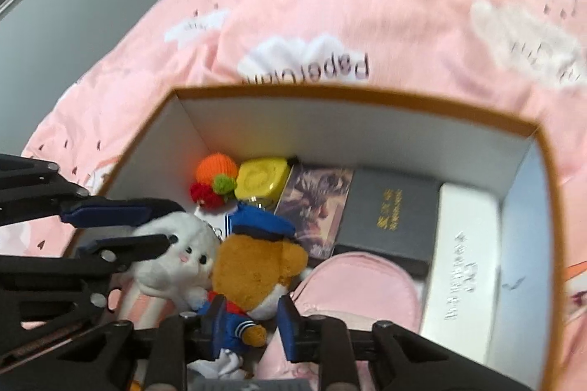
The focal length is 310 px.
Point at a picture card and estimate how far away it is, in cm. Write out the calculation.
Pixel: (318, 195)
Edges: (278, 199), (342, 216)
Size in the image = √((342 - 278)² + (216 - 199)²) = 66 px
True size ≈ 5.6 cm
Depth = focal length × true size / size in the image = 310 × 5.6 / 66 = 26.3 cm
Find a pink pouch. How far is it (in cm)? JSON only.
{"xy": [356, 286], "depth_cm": 18.1}
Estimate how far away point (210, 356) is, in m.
0.088
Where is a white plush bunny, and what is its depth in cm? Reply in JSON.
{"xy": [174, 256], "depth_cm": 19.9}
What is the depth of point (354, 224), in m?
0.221
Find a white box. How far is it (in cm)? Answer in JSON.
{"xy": [459, 256], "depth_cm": 18.2}
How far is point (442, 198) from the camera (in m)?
0.203
